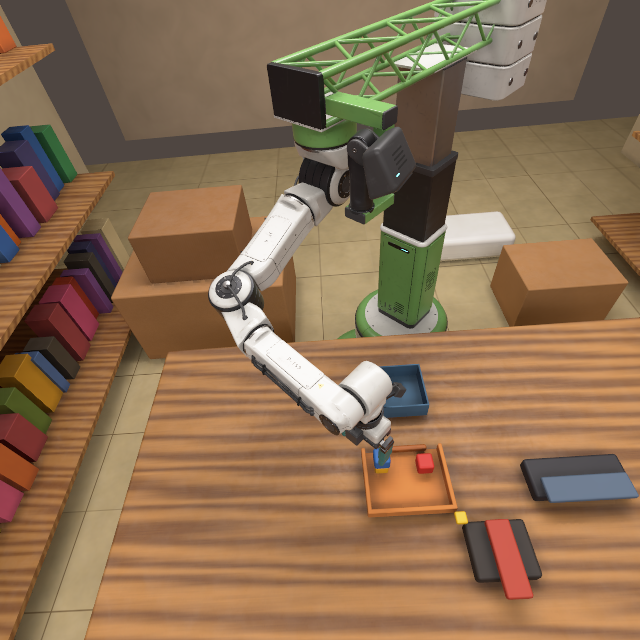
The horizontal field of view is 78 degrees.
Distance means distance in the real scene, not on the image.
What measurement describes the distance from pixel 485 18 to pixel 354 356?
0.992m

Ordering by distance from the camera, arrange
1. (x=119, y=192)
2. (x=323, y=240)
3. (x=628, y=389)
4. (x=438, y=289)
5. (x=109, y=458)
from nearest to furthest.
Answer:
(x=628, y=389) → (x=109, y=458) → (x=438, y=289) → (x=323, y=240) → (x=119, y=192)

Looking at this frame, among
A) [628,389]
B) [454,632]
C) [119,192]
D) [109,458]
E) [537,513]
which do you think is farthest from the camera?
[119,192]

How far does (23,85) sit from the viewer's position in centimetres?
278.5

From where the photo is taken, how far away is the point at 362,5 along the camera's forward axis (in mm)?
3686

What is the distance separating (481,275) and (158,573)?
2.358 m

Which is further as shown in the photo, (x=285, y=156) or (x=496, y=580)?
(x=285, y=156)

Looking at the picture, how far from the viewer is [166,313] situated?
2022 millimetres

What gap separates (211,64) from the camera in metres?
3.995

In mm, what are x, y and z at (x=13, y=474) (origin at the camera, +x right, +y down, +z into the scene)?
(-1189, 599, 1540)

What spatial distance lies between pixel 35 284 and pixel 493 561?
1.733 metres

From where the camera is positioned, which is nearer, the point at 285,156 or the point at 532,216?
the point at 532,216

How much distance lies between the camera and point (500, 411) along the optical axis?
1.073 meters

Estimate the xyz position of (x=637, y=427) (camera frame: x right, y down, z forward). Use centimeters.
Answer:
(81.1, 27.5, 101.4)

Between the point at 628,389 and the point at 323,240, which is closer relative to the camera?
the point at 628,389

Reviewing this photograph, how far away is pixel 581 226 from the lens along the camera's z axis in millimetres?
2837

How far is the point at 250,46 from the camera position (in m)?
3.894

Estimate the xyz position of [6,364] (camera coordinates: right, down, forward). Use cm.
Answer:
(-133.6, 19.0, 169.3)

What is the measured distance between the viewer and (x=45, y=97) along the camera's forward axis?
3.002 meters

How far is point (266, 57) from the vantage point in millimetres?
3966

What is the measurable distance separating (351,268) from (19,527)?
2.147 meters

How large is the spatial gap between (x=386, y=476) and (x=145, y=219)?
5.197 ft

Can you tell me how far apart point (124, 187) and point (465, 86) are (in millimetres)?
3479
